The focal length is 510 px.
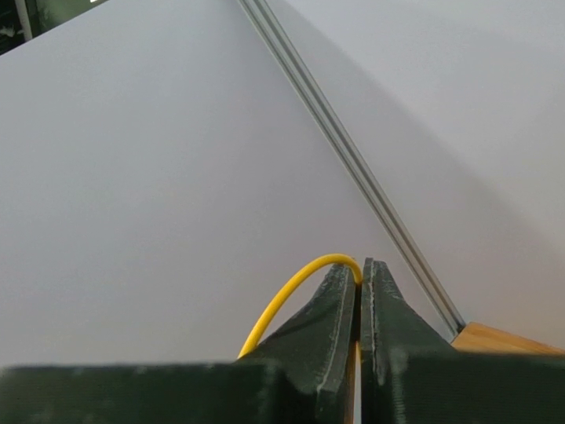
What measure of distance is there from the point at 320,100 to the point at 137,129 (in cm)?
34.2

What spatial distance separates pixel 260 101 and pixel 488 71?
1.550ft

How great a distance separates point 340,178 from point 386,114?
0.707 ft

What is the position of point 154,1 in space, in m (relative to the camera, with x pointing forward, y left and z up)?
(0.908, 0.217, 0.362)

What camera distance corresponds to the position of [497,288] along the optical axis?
931mm

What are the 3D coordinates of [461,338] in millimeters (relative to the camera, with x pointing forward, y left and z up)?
(1084, -397, -283)

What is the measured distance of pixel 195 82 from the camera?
0.938m

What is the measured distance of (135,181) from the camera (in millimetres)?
907

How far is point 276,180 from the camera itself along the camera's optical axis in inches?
39.17

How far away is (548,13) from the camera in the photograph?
0.503 m

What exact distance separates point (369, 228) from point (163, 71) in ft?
1.654

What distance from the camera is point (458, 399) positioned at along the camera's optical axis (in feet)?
0.101

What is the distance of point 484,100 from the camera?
657 millimetres

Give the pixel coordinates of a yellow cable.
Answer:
(293, 286)

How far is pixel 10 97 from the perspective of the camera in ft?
2.763

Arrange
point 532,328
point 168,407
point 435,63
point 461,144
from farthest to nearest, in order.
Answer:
point 532,328
point 461,144
point 435,63
point 168,407

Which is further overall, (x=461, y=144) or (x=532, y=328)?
(x=532, y=328)
